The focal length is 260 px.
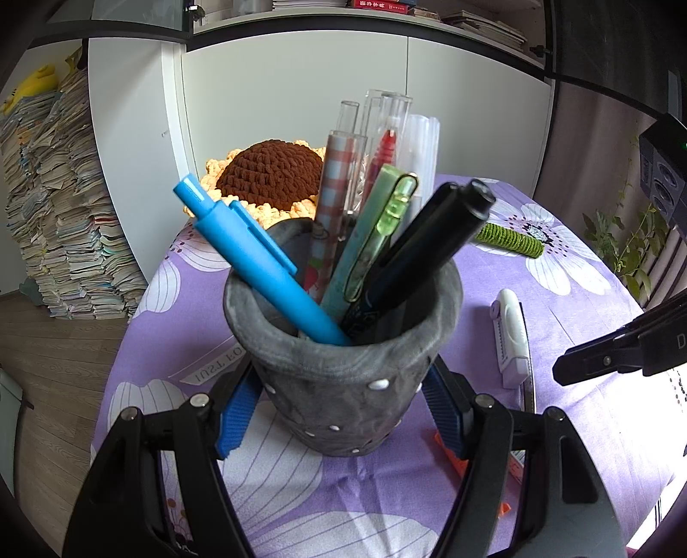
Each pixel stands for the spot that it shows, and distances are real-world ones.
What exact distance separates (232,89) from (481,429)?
2.180 ft

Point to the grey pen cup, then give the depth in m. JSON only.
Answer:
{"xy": [344, 373], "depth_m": 0.052}

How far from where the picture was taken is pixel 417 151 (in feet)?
0.24

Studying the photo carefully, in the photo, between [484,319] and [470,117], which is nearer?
[484,319]

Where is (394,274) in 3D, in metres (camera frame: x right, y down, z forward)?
(0.013, -0.001, 0.066)

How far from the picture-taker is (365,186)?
0.252 ft

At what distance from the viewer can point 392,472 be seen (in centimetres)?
10.7

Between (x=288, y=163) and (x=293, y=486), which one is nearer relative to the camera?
(x=293, y=486)

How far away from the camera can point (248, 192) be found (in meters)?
0.24

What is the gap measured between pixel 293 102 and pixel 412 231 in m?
0.58

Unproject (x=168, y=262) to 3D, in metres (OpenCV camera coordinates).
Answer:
(-0.191, -0.020, 0.238)

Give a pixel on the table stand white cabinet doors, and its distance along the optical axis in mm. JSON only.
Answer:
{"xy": [300, 85], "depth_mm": 459}

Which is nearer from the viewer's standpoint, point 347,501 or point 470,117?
point 347,501

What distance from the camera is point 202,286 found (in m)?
0.21

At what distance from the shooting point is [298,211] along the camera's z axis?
246mm

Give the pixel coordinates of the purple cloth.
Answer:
[571, 326]

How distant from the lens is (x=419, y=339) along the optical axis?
5.6 centimetres

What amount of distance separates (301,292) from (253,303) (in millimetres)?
16

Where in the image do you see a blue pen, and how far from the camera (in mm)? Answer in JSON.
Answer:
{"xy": [253, 257], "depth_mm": 61}

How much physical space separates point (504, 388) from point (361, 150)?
0.16 meters

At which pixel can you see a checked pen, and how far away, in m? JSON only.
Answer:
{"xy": [332, 215], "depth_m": 0.079}

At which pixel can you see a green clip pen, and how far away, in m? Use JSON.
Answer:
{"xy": [377, 231], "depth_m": 0.073}

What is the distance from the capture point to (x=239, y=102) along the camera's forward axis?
457 mm
